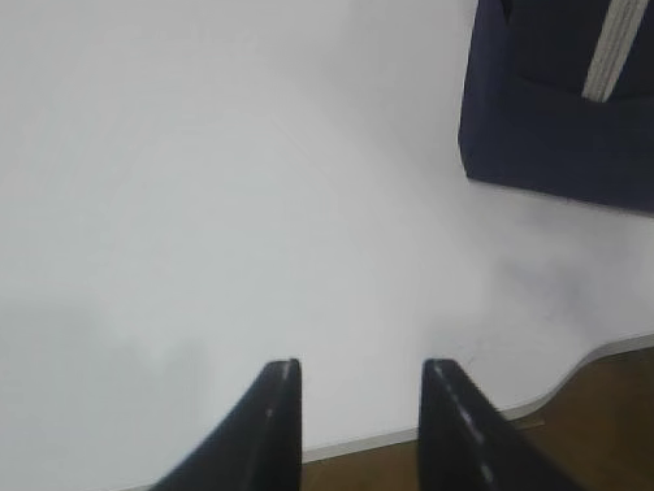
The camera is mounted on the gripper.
dist pixel (x=213, y=408) to the lunch bag at (x=583, y=90)? Approx. 26.3 centimetres.
Is pixel (x=278, y=426) further away from the camera than the lunch bag at (x=583, y=90)? No.
How far apart are pixel (x=624, y=181) and pixel (x=528, y=125) in real space, point to point? Approx. 7.1 centimetres.
